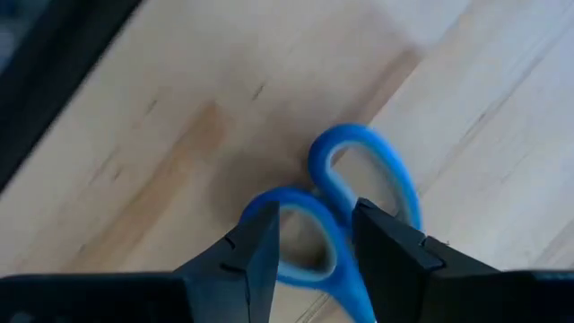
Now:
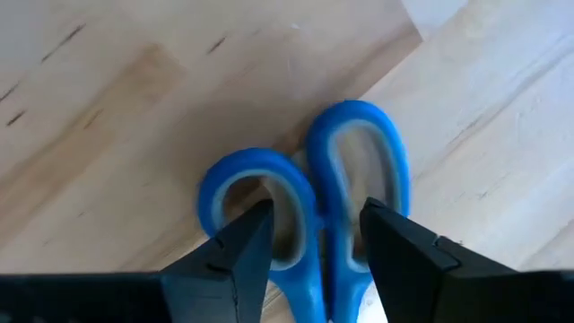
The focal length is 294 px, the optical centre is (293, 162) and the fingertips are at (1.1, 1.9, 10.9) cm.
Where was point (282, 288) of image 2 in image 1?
[330, 293]
